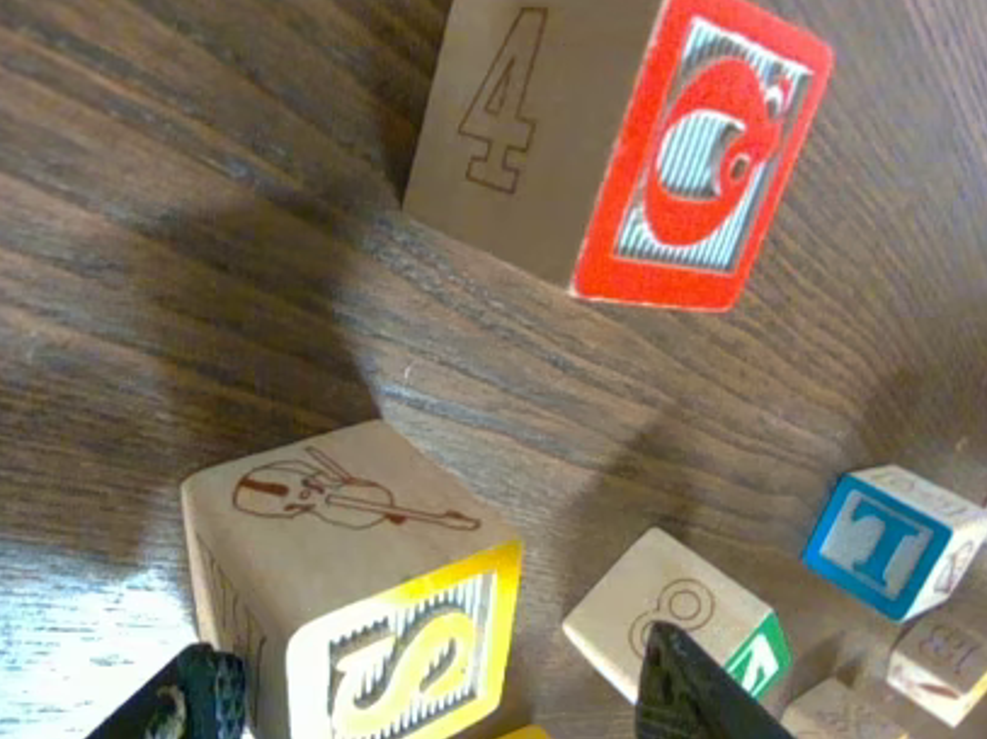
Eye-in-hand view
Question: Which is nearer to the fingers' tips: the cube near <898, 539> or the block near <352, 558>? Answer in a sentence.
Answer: That would be the block.

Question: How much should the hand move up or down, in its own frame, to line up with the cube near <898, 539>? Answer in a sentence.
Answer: Shift 5.0 cm down.

